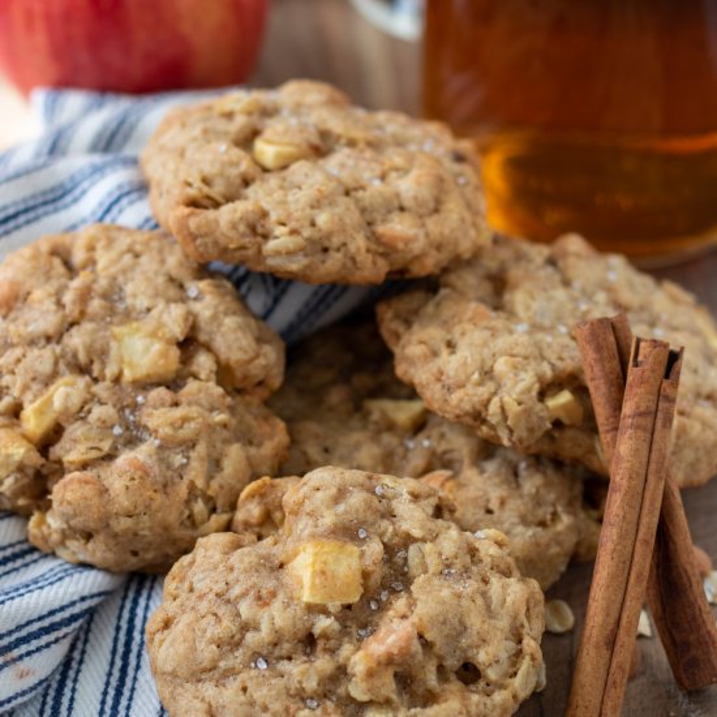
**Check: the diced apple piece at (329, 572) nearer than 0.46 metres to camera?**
Yes.

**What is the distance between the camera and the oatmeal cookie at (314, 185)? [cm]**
It's roughly 31.5 centimetres from the lens.

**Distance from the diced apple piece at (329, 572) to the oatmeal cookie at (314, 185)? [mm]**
I'd say 84 millimetres.

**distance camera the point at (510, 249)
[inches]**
About 13.8 inches.

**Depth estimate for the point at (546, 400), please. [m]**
That's 0.307 metres.

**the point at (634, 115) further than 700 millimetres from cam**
No.

